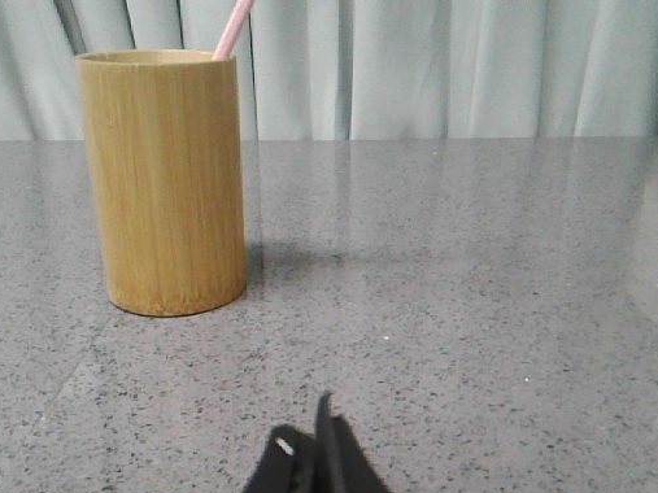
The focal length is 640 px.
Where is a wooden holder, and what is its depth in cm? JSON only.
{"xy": [162, 179], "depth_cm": 31.4}
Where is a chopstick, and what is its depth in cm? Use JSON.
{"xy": [232, 27], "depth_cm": 31.2}
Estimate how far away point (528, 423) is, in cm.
26.0
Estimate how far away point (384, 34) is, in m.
0.70
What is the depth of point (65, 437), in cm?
25.8
